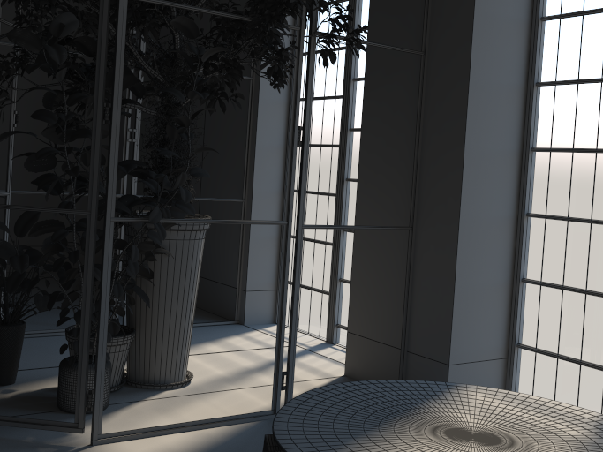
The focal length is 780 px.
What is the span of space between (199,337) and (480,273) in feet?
8.61

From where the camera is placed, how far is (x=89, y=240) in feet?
12.7

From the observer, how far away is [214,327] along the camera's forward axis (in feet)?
23.0

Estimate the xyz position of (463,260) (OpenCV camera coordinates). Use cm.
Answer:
(99, 21, 485)

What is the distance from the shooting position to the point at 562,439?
11.1ft

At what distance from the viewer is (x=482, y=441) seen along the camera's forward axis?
3295 mm

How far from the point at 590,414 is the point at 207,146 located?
493 cm

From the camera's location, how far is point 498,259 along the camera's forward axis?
198 inches

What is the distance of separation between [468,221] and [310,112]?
1.20 m

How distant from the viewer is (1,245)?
13.0ft

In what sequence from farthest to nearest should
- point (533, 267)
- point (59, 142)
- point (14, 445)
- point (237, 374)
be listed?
point (237, 374), point (533, 267), point (59, 142), point (14, 445)

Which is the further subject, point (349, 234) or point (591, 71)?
point (349, 234)

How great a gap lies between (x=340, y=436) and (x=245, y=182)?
4171 mm

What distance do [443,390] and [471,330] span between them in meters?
1.00

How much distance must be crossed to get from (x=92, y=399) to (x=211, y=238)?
384cm

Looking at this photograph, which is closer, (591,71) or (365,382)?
(365,382)

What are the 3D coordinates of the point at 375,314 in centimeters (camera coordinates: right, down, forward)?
(51, 61, 542)

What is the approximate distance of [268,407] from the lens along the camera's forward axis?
4.79 metres

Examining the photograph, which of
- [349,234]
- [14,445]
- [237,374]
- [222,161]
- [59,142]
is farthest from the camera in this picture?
[222,161]

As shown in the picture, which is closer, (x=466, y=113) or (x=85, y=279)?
(x=85, y=279)

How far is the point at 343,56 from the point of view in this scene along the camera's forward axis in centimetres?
664

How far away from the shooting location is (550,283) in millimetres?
4926

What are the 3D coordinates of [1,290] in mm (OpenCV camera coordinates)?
(-1857, 400, 4835)
